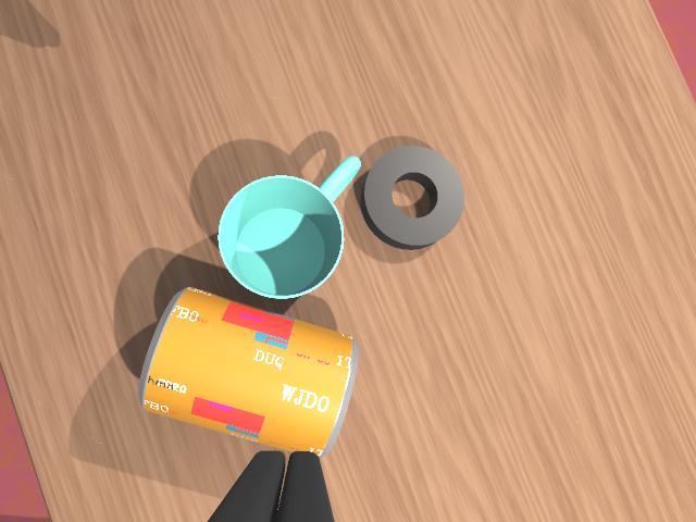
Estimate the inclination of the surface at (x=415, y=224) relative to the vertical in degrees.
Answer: 90
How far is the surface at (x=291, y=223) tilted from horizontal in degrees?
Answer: 0
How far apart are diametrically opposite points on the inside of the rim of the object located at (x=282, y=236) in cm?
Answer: 6.9
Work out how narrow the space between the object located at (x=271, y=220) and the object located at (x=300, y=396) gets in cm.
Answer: 0.8
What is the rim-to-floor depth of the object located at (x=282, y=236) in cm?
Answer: 5.5
